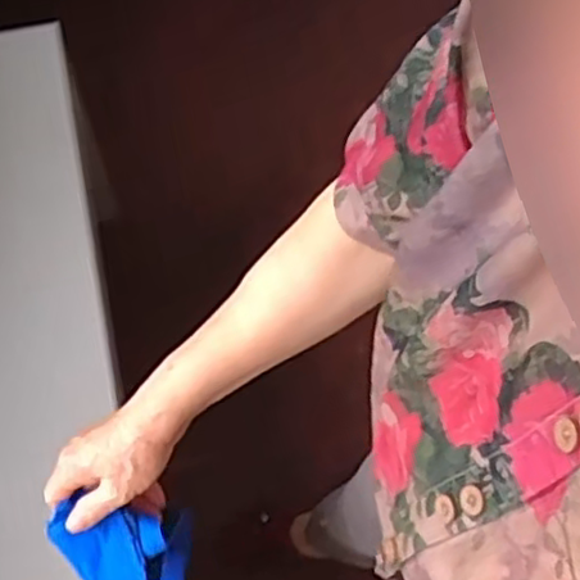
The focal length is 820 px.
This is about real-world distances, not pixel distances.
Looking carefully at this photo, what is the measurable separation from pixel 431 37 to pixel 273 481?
0.961m

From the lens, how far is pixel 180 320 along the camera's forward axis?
7.858 ft

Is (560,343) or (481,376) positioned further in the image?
(481,376)

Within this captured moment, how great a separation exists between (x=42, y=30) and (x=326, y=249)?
2.488 ft

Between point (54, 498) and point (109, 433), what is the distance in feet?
0.249

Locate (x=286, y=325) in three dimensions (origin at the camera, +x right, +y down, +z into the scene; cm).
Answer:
(-0.2, 2.3, 54.9)

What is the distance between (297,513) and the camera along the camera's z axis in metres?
1.281

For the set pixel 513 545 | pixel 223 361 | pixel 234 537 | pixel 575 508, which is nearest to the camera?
pixel 575 508

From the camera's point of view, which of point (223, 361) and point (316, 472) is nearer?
point (223, 361)

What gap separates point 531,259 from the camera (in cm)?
30.4

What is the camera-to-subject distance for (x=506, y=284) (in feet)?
1.047

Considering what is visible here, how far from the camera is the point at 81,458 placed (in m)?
0.587

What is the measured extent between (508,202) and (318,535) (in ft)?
3.382

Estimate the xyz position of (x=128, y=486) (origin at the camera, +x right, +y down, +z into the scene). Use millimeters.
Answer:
(-115, 140, 583)

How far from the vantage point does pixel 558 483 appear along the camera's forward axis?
316 mm

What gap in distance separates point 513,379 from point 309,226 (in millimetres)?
232

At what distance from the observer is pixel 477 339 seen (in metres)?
0.351

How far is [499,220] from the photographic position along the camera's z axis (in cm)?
34.2

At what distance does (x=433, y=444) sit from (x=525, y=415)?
6.7 centimetres

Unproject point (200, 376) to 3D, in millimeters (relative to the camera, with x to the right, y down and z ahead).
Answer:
(-61, 59, 562)

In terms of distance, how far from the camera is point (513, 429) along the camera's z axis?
33.4cm

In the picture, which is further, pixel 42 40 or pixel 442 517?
pixel 42 40

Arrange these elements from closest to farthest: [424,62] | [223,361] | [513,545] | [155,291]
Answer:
[513,545] → [424,62] → [223,361] → [155,291]
